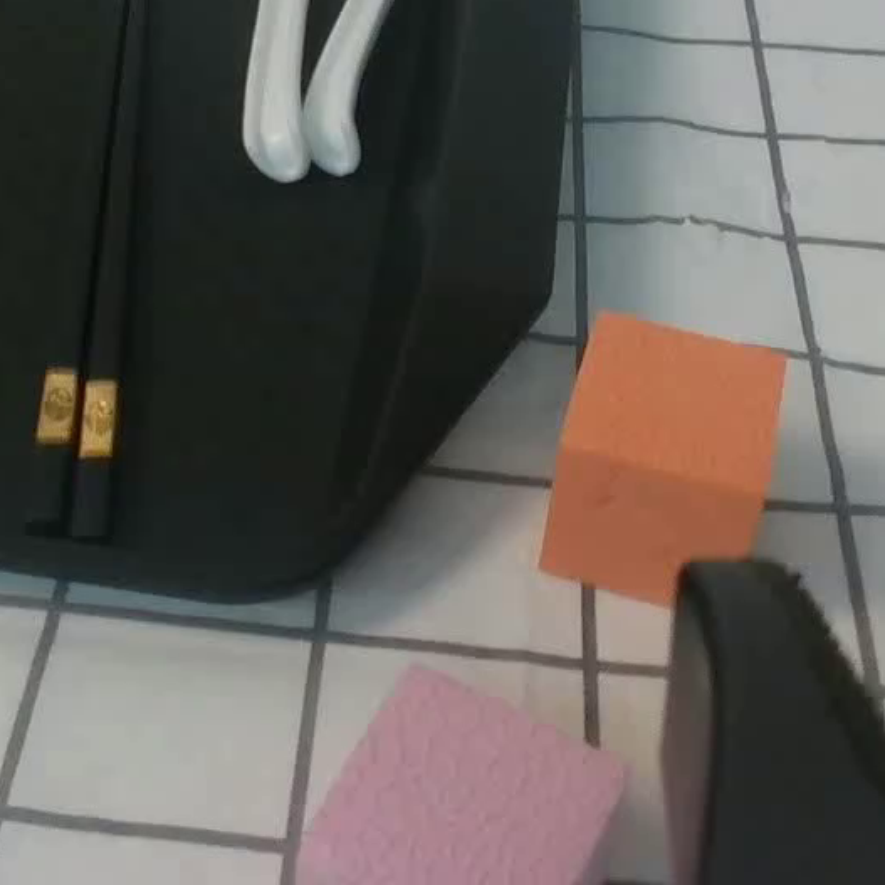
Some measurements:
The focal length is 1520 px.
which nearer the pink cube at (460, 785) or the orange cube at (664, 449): the pink cube
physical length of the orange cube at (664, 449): 5.2 cm
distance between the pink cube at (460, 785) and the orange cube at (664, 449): 7.2 cm
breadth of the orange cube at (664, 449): 3.6 cm
